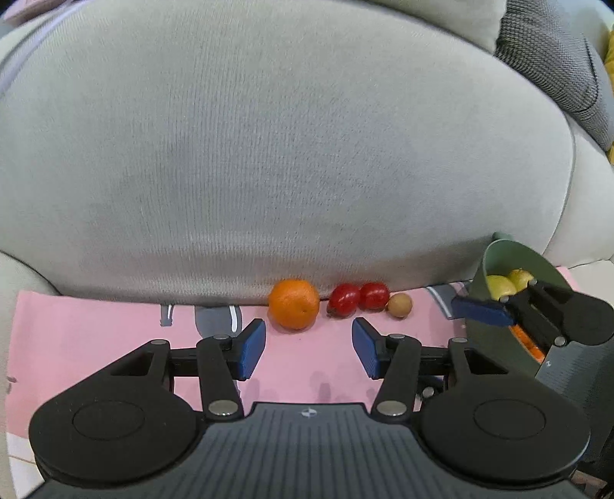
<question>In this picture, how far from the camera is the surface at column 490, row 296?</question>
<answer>Looks like 22.7 cm.</answer>
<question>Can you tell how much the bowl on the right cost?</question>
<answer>No, I can't tell the bowl's price from this photo.</answer>
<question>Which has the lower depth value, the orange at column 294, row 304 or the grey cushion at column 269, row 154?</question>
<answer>It's the grey cushion.</answer>
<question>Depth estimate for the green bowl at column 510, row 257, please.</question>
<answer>Maybe 30.1 cm.</answer>
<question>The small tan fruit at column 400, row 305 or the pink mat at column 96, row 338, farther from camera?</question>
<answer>That's the small tan fruit.</answer>
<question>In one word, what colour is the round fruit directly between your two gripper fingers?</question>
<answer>Orange</answer>
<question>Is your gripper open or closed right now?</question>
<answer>Open</answer>
